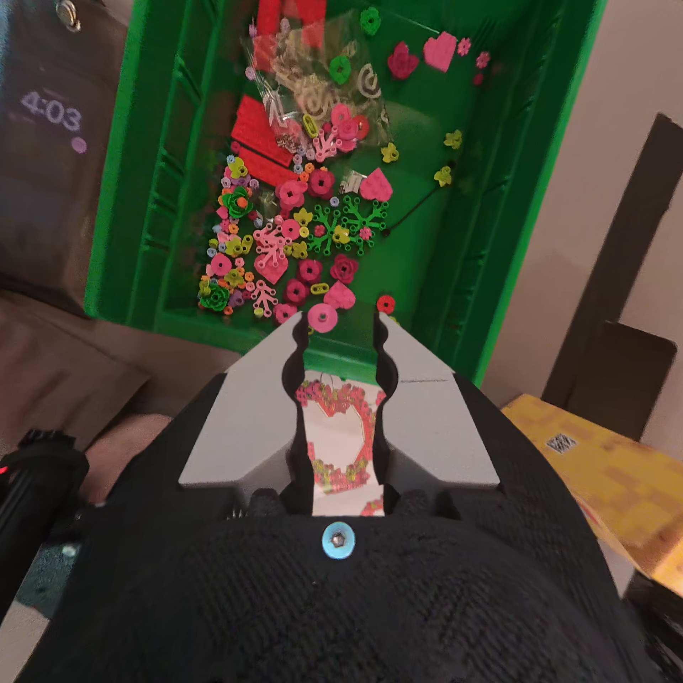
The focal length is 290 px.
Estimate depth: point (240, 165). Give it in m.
about 0.222 m
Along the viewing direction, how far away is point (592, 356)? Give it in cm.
about 28.4 cm
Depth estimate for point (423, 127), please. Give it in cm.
about 23.8 cm
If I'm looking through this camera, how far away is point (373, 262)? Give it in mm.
about 249 mm
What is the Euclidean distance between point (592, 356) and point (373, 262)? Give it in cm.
about 23.9 cm
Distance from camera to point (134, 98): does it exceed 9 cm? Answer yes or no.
yes
